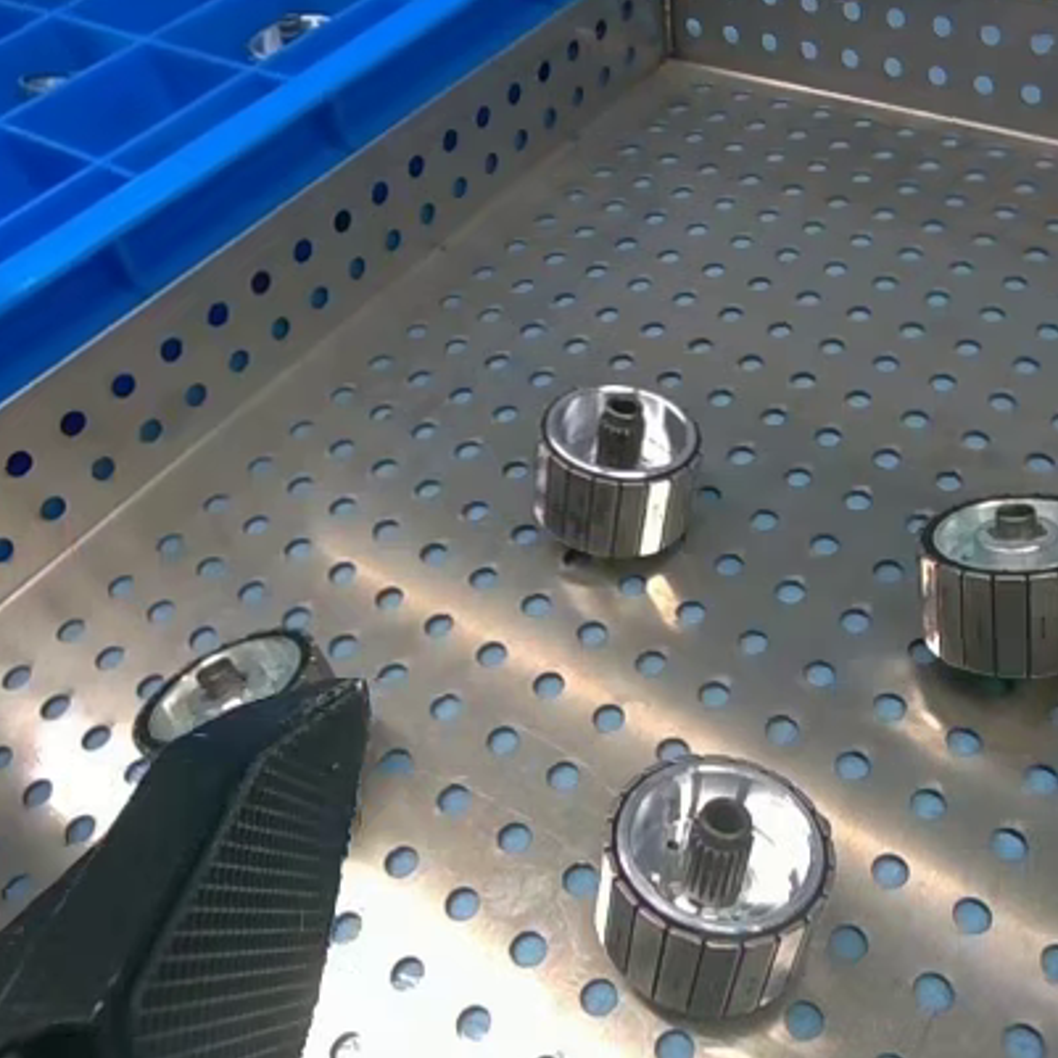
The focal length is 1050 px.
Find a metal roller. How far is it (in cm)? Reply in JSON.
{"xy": [716, 856], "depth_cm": 16.7}
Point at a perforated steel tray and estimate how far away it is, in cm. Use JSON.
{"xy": [906, 310], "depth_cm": 31.1}
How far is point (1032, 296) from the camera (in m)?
0.31
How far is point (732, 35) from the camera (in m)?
0.41
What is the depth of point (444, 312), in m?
0.34
